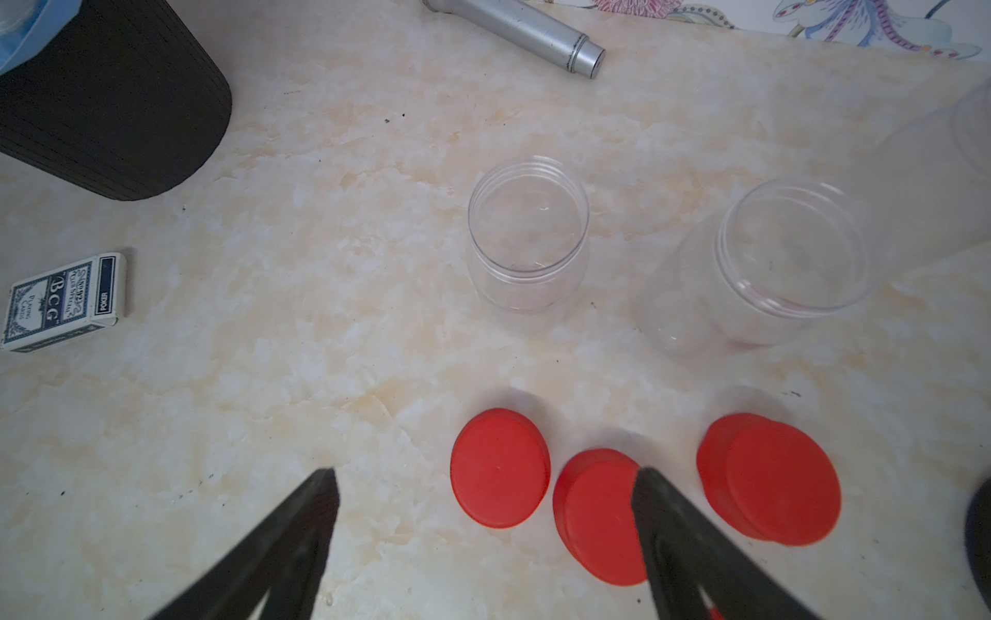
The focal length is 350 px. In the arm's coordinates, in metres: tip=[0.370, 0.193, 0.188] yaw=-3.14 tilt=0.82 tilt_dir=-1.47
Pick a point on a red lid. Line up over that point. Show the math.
Red lid: pixel (500, 457)
Going straight down, the gripper lands at: (508, 460)
Gap right in the picture ≈ -0.005 m
Gap up in the picture ≈ 0.002 m
Picture right, in the arm's axes = (cos(yaw), sin(yaw)) = (cos(-3.14), sin(-3.14)) = (-1.000, -0.002)
Picture up, in the arm's axes = (-sin(yaw), cos(yaw)) = (0.002, -1.000)
Move = gap right × picture right + gap up × picture up = -0.005 × (-1.000, -0.002) + 0.002 × (0.002, -1.000) = (0.005, -0.002) m
Target = tip + move = (0.370, 0.193) + (0.005, -0.002) = (0.375, 0.191) m
Length of the move = √(0.005² + (-0.002)²) = 0.005 m
Lined up before the move (within 0.02 m)? 0.005 < 0.02, so yes
